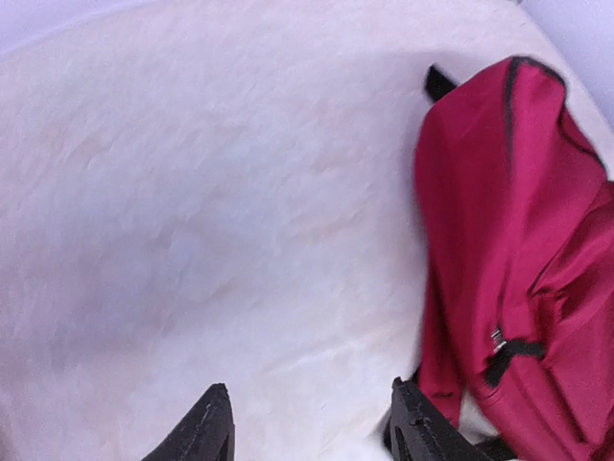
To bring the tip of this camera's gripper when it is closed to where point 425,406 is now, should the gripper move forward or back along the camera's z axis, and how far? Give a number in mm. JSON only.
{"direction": "back", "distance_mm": 19}

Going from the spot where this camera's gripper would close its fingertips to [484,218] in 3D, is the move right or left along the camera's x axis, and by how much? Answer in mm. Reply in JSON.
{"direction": "right", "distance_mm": 107}

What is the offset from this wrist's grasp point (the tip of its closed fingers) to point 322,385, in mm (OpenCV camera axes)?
(9, 57, 125)

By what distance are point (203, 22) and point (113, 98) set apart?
132 mm

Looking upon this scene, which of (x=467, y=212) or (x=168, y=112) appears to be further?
(x=168, y=112)

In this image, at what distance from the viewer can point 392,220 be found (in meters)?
0.271

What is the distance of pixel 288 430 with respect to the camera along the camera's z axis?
0.205 meters

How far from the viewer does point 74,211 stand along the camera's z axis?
222mm

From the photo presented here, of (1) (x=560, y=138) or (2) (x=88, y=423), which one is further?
(1) (x=560, y=138)

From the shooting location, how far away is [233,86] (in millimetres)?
285

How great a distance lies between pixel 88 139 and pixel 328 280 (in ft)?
0.765

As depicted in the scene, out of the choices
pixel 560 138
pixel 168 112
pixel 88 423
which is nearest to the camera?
pixel 88 423

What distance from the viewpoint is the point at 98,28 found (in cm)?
28.2

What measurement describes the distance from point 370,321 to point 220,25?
1.068ft

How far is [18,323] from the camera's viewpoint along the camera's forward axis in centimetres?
18.5

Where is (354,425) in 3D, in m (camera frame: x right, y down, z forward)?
(0.033, 0.139, 0.213)

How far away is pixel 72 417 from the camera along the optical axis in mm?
175

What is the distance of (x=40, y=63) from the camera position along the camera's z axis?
256 mm

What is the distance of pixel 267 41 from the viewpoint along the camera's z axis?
1.022ft

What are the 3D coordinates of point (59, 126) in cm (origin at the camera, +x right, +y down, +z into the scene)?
(-22.6, -9.5, 24.0)

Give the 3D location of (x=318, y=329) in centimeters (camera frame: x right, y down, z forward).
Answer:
(0.7, 6.9, 23.2)

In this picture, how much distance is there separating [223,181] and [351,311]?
0.449 ft

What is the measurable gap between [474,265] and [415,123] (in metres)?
0.176

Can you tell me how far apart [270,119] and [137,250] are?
152mm

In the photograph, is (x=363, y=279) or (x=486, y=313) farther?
(x=363, y=279)

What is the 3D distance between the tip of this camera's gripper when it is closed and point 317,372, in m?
0.136

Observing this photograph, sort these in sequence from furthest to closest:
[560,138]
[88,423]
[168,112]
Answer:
[560,138]
[168,112]
[88,423]
